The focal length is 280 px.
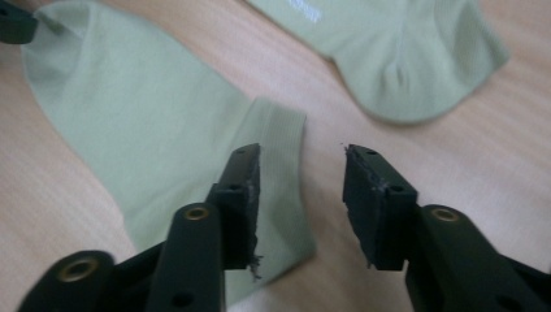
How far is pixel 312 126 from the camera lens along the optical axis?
0.450ft

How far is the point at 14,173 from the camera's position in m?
0.141

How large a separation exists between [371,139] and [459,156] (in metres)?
0.040

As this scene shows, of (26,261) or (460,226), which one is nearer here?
(460,226)

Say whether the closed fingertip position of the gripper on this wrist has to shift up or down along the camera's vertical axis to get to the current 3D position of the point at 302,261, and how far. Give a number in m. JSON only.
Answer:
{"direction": "down", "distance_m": 0.038}

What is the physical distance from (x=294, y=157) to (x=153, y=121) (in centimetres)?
7.4

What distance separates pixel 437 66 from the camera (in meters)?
0.142

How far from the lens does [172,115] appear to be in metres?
0.144

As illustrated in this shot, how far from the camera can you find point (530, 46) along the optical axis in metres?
0.143

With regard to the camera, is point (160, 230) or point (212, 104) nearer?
point (160, 230)

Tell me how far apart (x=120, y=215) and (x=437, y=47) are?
17.8 cm

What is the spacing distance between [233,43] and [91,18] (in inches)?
3.19

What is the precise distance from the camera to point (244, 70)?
149 mm

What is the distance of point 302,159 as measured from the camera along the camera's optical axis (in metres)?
0.132

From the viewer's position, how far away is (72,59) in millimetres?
157

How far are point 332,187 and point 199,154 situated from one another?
0.212 ft

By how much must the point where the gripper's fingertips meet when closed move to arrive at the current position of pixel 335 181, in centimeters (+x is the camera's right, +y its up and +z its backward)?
(1.9, -0.5, -1.6)

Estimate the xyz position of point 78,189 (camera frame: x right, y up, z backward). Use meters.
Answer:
(-0.095, -0.016, -0.136)

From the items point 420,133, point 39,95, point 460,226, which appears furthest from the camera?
point 39,95

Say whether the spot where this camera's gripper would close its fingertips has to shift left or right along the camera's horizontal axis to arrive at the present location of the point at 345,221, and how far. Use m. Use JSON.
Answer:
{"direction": "right", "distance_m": 0.022}

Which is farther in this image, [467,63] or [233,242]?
[467,63]

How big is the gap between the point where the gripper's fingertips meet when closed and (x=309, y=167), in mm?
20

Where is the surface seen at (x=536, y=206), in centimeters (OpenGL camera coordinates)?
(11.2, -2.2, -12.0)

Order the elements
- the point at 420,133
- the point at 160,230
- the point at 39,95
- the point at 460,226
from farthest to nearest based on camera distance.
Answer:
the point at 39,95 > the point at 420,133 > the point at 160,230 > the point at 460,226

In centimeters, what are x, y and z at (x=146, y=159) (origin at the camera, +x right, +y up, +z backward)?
(-6.3, -0.2, -13.7)

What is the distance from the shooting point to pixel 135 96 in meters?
0.148

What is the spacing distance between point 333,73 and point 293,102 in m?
0.026
